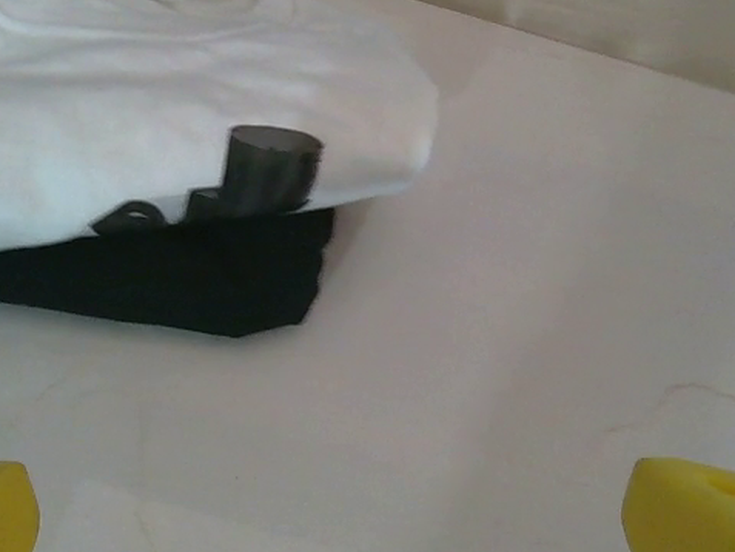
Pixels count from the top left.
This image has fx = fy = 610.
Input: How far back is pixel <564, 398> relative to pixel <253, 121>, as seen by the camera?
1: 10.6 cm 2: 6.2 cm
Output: 2
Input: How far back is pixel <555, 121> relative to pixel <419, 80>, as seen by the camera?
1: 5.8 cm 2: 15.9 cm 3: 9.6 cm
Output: 2
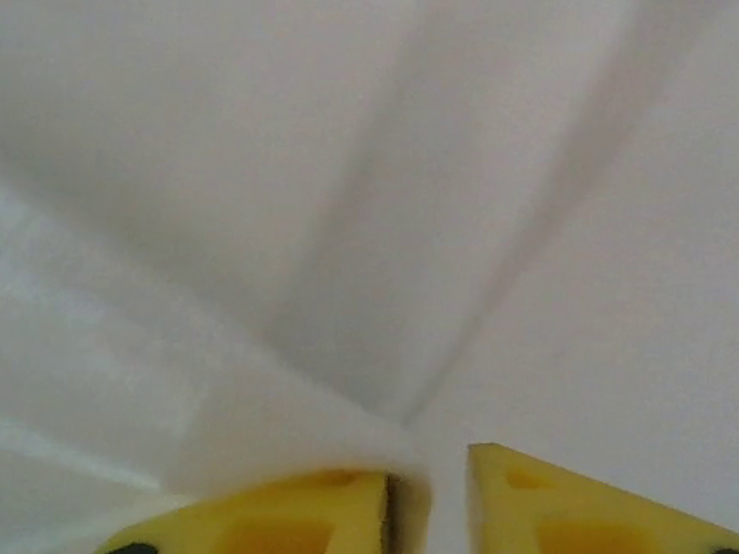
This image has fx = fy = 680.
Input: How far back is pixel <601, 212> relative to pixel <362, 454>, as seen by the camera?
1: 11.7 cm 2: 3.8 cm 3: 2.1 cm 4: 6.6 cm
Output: 2
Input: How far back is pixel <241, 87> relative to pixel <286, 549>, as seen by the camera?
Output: 2.9 cm.
